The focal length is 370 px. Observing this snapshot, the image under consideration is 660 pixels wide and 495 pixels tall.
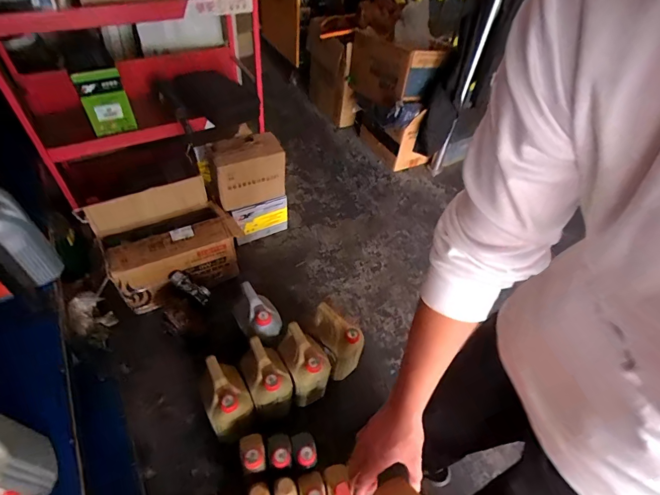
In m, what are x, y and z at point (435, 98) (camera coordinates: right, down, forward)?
(0.524, -0.742, 1.836)

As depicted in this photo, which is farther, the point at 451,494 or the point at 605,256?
the point at 451,494

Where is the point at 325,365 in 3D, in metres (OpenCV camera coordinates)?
(-0.014, 0.354, 1.110)

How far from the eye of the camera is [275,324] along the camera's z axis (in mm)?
1196

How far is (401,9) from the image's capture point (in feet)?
6.900

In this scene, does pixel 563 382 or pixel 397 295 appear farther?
pixel 397 295

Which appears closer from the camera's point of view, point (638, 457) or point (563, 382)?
point (638, 457)

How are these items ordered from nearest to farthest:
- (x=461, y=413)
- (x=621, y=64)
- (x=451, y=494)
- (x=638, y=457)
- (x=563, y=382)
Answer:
1. (x=621, y=64)
2. (x=638, y=457)
3. (x=563, y=382)
4. (x=461, y=413)
5. (x=451, y=494)

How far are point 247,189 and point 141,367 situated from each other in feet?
2.571

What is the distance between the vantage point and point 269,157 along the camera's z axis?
58.09 inches

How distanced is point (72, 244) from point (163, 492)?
861 millimetres

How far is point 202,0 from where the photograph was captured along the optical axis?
118.5 centimetres

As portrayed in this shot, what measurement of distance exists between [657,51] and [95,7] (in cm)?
134.0

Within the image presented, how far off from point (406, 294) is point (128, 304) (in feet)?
3.631

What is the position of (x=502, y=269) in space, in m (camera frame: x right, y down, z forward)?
(0.185, 0.023, 0.396)

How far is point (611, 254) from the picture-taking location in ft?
0.878

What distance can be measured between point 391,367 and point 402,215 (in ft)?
2.770

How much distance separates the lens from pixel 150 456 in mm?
1102

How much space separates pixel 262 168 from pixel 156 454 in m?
1.044

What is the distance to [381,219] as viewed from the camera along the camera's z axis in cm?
190.7

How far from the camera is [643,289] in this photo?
0.253m

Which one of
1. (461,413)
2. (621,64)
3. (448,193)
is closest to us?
(621,64)

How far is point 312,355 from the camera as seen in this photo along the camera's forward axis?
1129 mm
